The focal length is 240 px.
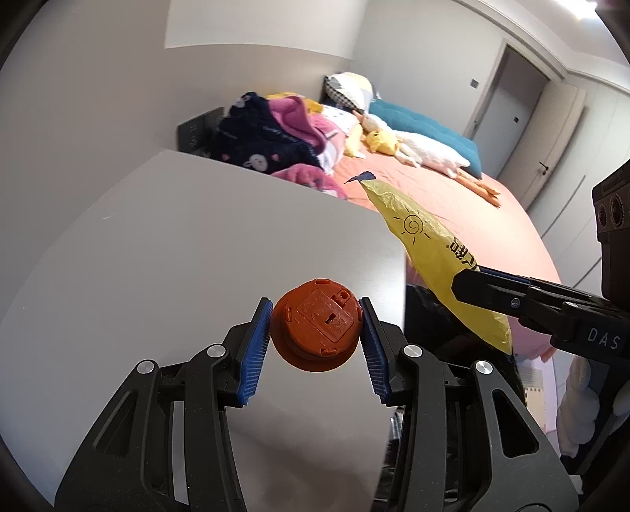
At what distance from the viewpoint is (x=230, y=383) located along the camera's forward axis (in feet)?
0.215

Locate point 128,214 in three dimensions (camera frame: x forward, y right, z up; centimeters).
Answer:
(27.3, -27.3, 5.3)

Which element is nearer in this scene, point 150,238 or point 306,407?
point 306,407

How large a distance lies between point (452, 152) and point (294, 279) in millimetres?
1545

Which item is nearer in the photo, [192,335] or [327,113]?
[192,335]

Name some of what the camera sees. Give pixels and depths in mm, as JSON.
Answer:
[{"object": "orange plastic cap", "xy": [317, 329], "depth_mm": 96}, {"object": "pale grey bench", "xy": [177, 256], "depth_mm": 253}]

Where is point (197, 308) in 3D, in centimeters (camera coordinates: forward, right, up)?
(22.0, -12.0, -5.8)

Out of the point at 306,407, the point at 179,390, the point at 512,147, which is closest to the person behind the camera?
the point at 179,390

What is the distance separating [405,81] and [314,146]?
2.447m

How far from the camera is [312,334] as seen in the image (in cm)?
9.5

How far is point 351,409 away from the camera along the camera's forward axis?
187mm

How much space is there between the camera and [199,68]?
1.205 ft

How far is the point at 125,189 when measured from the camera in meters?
0.304

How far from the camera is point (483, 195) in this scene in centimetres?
132.7

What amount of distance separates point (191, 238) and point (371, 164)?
1.098 m

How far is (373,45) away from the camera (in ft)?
6.160

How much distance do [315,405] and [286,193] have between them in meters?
0.304

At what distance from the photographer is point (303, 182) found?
469 millimetres
